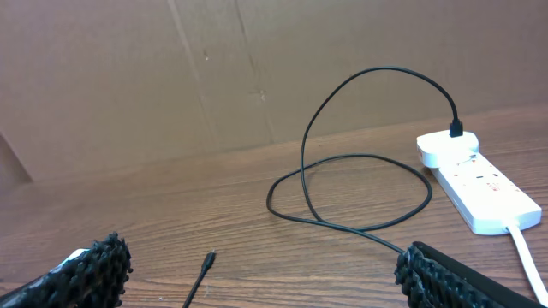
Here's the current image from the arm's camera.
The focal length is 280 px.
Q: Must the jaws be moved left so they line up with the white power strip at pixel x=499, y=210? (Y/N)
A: N
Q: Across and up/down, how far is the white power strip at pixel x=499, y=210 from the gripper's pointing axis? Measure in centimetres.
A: Right by 23.4 cm, then down by 10.1 cm
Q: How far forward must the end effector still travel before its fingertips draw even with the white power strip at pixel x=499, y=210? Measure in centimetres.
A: Roughly 16.3 cm
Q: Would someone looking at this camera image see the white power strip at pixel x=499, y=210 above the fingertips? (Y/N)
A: Y
